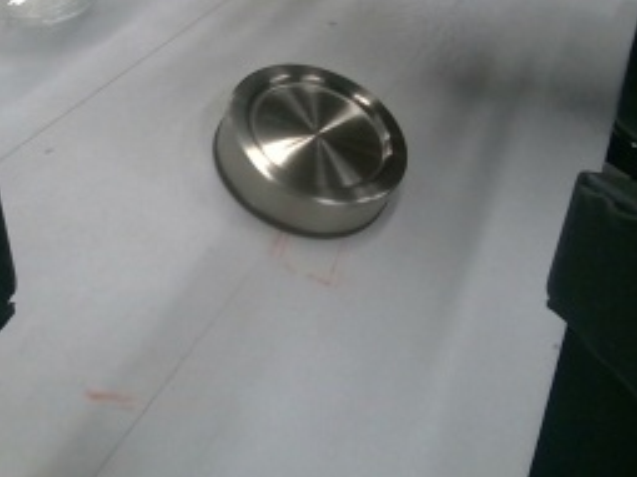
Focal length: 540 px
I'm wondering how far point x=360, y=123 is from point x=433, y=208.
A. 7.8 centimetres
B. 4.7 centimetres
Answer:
B.
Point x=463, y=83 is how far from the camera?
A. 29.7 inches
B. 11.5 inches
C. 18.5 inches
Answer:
B.
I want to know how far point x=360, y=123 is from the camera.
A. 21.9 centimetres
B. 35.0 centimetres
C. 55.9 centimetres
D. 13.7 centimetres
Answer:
A.
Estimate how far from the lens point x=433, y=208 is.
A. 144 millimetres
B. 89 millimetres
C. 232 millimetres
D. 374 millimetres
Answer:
C.
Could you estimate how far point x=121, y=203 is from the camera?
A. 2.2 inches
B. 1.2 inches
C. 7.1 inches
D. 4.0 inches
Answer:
C.
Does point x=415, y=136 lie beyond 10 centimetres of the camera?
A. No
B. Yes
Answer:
B.
